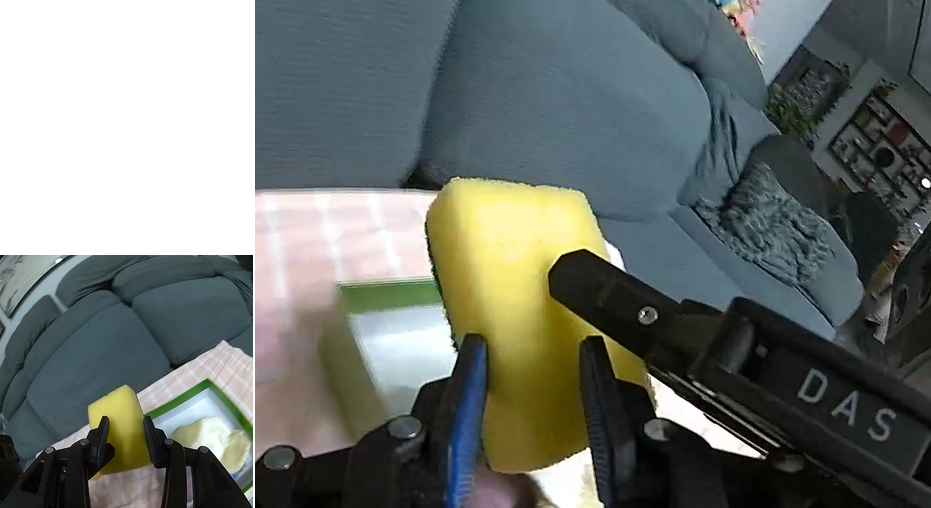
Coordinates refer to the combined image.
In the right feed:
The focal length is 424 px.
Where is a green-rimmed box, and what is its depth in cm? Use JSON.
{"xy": [347, 356], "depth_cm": 22.9}
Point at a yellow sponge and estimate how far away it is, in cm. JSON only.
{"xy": [520, 286], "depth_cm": 11.5}
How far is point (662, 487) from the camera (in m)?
0.061
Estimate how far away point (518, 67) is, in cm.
47.7
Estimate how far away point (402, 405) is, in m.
0.276
